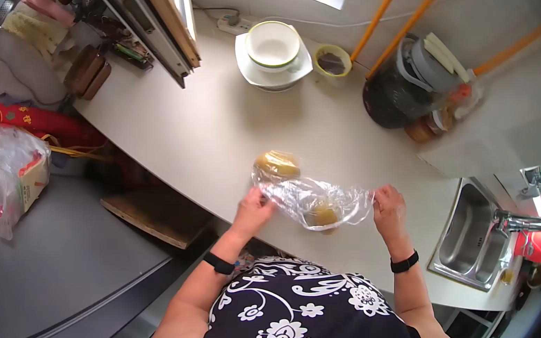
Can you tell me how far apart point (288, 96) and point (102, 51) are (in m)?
0.826

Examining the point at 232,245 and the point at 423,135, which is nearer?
the point at 232,245

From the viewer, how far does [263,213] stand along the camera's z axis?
1.382 feet

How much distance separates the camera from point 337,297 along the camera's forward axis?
261 millimetres

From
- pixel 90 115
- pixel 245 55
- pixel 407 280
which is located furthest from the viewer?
pixel 90 115

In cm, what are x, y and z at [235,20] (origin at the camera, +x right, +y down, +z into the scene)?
(-10.4, -46.2, 54.3)

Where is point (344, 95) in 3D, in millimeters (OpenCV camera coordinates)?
(212, -205, 558)

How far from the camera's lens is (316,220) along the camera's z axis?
49.1 cm

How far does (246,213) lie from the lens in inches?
16.31

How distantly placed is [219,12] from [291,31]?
12.67 inches

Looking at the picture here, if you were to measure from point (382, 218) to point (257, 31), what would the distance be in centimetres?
52.1

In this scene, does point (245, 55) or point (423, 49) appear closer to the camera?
point (423, 49)

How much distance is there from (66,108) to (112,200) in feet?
1.886

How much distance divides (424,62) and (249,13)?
0.550m

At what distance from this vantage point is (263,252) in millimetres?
708

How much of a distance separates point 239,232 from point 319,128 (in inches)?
13.46

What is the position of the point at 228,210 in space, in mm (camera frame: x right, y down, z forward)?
(-108, 110, 546)

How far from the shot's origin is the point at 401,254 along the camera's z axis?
355 millimetres

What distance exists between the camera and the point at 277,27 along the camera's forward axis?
1.499 feet

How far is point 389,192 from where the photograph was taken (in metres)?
0.423

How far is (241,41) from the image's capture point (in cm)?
47.6

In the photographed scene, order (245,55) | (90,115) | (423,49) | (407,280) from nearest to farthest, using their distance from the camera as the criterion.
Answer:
(423,49), (407,280), (245,55), (90,115)
